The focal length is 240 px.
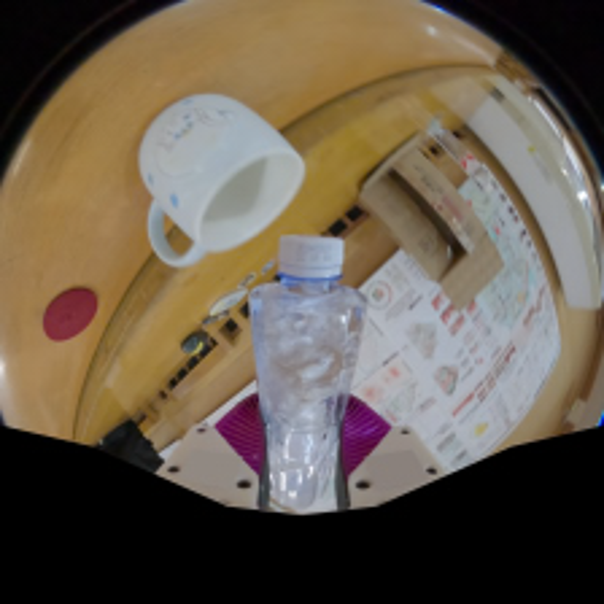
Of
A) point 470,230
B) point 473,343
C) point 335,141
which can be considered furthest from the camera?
point 473,343

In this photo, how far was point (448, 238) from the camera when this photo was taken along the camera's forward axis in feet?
1.717

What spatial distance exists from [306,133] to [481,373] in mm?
965

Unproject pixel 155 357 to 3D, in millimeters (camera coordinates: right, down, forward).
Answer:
(-287, 109, 385)

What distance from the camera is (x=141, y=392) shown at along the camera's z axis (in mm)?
499

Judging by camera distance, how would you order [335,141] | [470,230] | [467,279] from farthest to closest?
1. [467,279]
2. [470,230]
3. [335,141]

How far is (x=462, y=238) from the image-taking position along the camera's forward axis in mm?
468

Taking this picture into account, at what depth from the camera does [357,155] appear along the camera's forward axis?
30.7 centimetres

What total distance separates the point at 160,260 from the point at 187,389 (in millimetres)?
709

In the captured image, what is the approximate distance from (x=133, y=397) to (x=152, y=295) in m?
0.448

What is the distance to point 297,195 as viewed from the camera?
0.982ft

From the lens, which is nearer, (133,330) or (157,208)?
(157,208)

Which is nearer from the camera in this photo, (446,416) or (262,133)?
(262,133)

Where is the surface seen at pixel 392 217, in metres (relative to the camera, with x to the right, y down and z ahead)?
(0.224, -0.210, 0.533)

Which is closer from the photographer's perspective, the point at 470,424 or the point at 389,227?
the point at 389,227

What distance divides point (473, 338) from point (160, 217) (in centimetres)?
92.7

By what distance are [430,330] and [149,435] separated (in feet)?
4.239

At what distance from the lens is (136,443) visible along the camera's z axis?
56.6 cm

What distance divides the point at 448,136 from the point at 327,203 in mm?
464

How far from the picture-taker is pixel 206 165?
0.091 m

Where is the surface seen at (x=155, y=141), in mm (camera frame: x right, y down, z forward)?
(-89, -96, 94)

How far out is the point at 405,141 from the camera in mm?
388

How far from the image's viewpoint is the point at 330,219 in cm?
59.4
